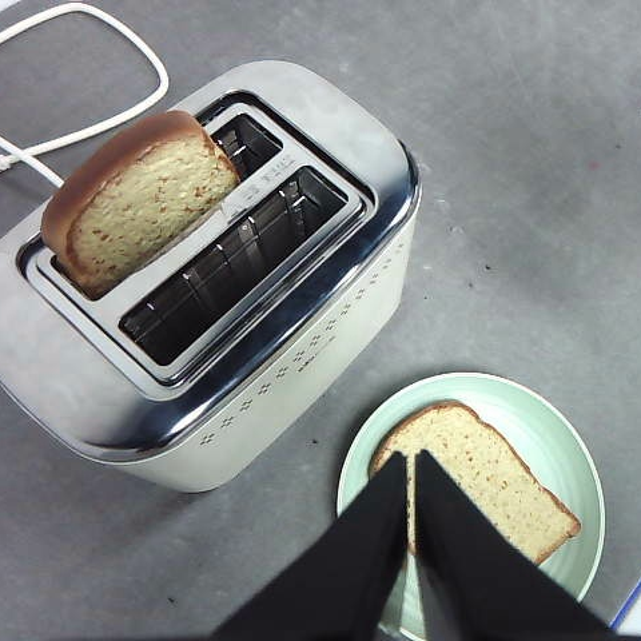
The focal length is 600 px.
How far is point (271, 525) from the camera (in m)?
0.46
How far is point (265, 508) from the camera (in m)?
0.46
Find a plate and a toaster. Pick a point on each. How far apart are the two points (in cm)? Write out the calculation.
Plate: at (562, 428), depth ~ 45.9 cm
Toaster: at (309, 347), depth ~ 36.3 cm
Gap across the image ~ 18.7 cm
Depth gap = 45.9 - 36.3 = 9.6 cm
Straight-line distance = sqrt(gap across the image**2 + depth gap**2) = sqrt(18.7**2 + 9.6**2) = 21.0 cm
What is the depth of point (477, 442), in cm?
44.6
